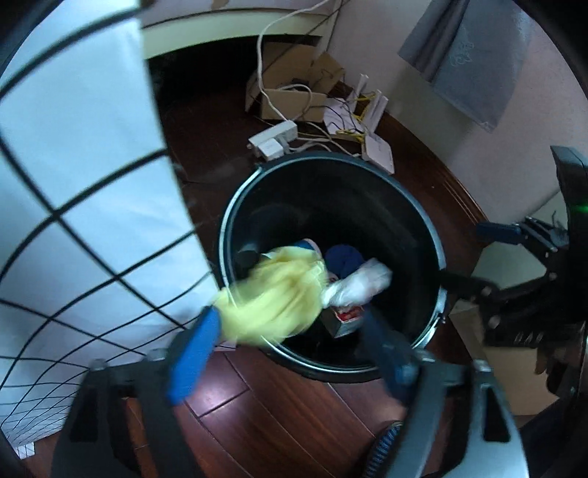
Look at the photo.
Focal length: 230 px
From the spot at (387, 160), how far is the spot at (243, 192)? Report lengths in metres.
approximately 0.556 m
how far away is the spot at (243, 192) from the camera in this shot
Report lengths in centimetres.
approximately 19.8 cm
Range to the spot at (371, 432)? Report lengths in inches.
approximately 12.7 in
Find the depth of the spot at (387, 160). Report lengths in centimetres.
approximately 58.2 cm
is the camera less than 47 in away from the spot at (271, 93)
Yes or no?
yes
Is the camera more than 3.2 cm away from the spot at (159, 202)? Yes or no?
yes
